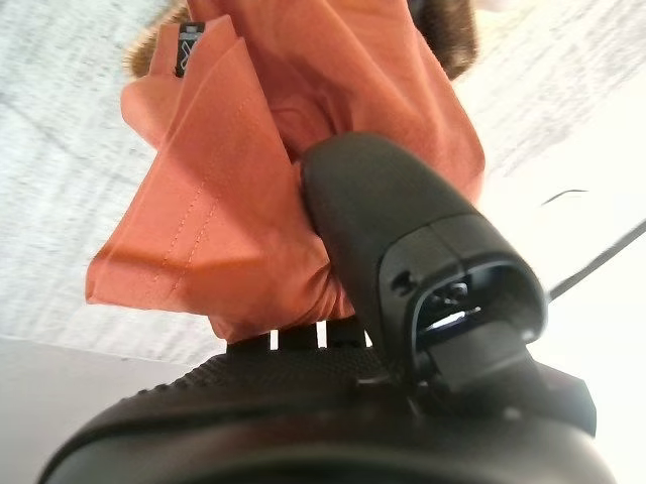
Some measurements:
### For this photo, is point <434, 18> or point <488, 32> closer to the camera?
Point <434, 18>

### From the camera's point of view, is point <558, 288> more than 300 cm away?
No

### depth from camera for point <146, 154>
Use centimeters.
Roughly 71.4 cm

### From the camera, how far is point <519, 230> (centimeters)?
Roughly 149.0 cm

